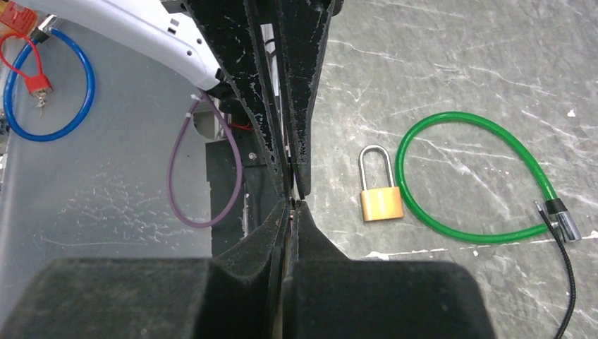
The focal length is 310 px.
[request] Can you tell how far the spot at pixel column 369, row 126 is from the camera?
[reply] About 19.2 in
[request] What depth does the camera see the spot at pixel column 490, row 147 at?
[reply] About 18.0 in
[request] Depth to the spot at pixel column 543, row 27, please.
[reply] About 19.4 in
